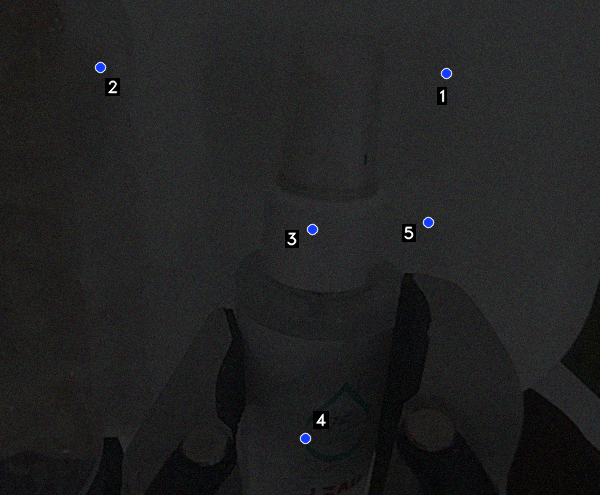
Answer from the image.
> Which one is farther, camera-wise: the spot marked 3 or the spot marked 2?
the spot marked 2
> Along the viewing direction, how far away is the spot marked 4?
4.4 inches
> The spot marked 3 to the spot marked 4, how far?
1.9 inches
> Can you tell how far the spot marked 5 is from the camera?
6.6 inches
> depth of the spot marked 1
6.0 inches
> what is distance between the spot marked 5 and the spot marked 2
4.1 inches
